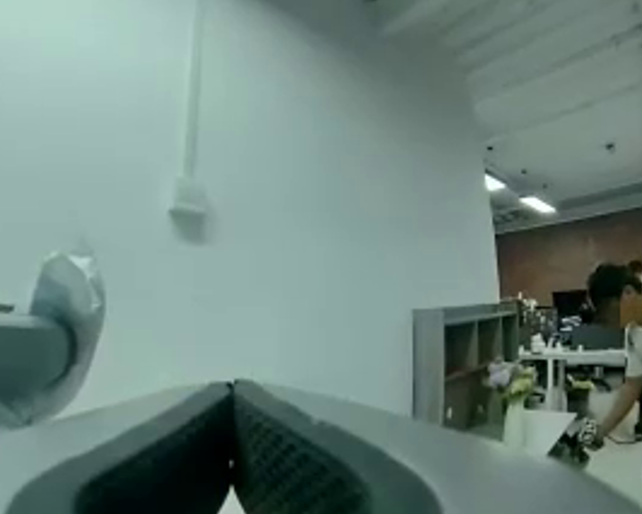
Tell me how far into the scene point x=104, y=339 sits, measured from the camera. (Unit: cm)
72.2 centimeters
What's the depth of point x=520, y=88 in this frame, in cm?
261.1 centimeters
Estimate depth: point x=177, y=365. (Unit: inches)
33.1 inches
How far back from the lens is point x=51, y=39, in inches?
25.4 inches
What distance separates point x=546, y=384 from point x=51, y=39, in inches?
190.8 inches
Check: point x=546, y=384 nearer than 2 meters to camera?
No
